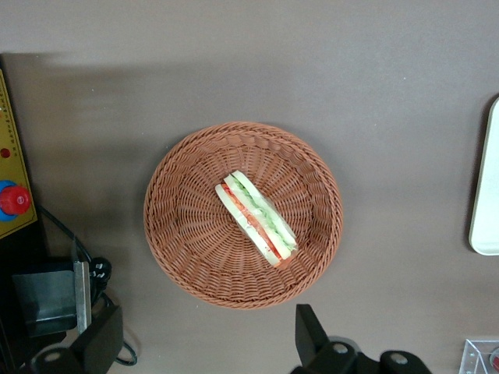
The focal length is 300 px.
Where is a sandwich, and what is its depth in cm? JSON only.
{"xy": [256, 217], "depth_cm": 40.6}
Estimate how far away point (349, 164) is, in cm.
47.5
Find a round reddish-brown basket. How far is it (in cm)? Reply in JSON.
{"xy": [187, 258], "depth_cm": 49.5}
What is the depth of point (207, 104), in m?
0.453
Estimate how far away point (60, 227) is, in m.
0.502
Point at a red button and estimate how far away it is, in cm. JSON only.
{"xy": [12, 199], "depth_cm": 41.7}
